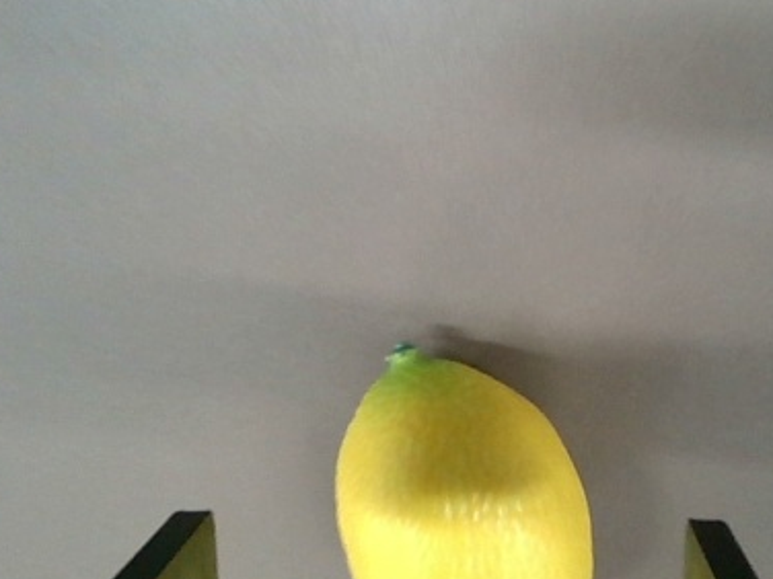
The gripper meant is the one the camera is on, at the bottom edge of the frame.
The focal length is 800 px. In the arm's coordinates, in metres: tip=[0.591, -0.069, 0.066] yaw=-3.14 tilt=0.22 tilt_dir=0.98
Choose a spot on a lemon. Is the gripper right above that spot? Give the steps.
Lemon: at (465, 518)
Going straight down, the gripper lands at: (462, 521)
Gap right in the image ≈ 0.000 m
Gap up in the image ≈ 0.001 m
Image right, in the arm's axes = (cos(yaw), sin(yaw)) = (cos(-3.14), sin(-3.14)) = (-1.000, -0.002)
Image up, in the arm's axes = (-sin(yaw), cos(yaw)) = (0.002, -1.000)
Move = gap right * image right + gap up * image up = 0.000 * (-1.000, -0.002) + 0.001 * (0.002, -1.000) = (0.000, -0.001) m
New position = tip + move = (0.591, -0.069) + (0.000, -0.001) = (0.591, -0.070) m
Length of the move = sqrt(0.000^2 + (-0.001)^2) = 0.001 m
Lined up (within 0.02 m)? 0.001 < 0.02, so yes
